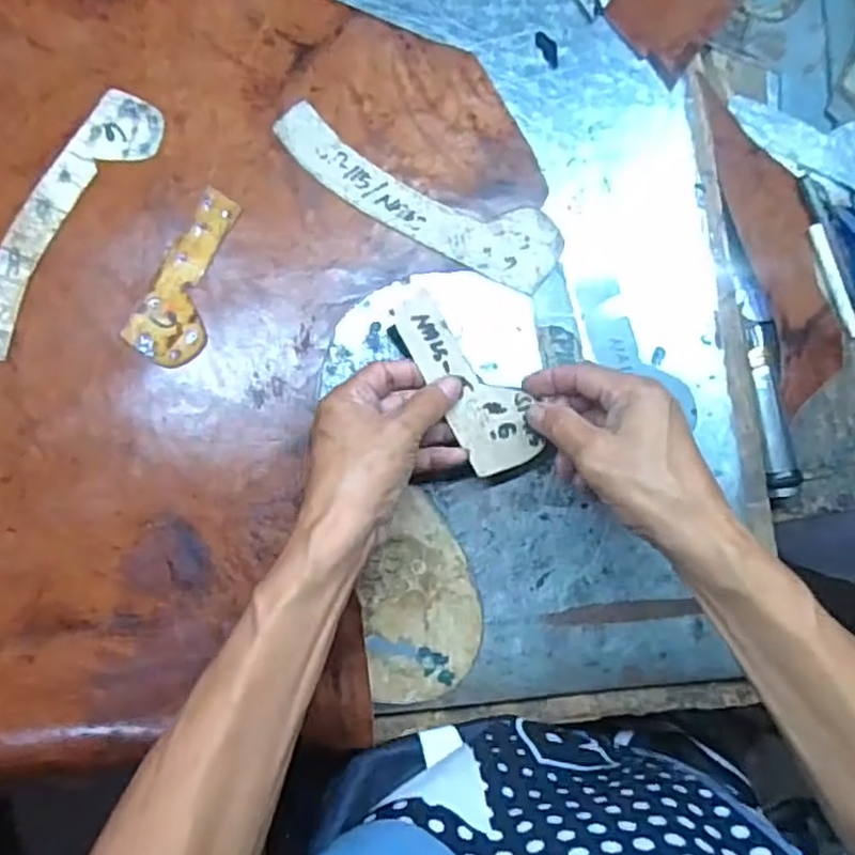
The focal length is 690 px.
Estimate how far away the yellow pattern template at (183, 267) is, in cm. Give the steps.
Opposite edges: (238, 204), (149, 358)
True size ≈ 11.8 cm
Size in pixels = sqrt((238 - 149)^2 + (358 - 204)^2) = 178 px
Distance = focal length * true size / size in pixels = 690 * 11.8 / 178 = 45.7 cm
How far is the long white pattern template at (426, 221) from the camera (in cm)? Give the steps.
Opposite edges: (273, 128), (559, 261)
True size ≈ 21.7 cm
Size in pixels = sqrt((559 - 273)^2 + (261 - 128)^2) = 315 px
Distance = focal length * true size / size in pixels = 690 * 21.7 / 315 = 47.5 cm
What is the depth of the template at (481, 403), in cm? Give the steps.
Opposite edges: (423, 292), (519, 467)
True size ≈ 12.7 cm
Size in pixels = sqrt((519 - 423)^2 + (467 - 292)^2) = 200 px
Distance = focal length * true size / size in pixels = 690 * 12.7 / 200 = 43.8 cm
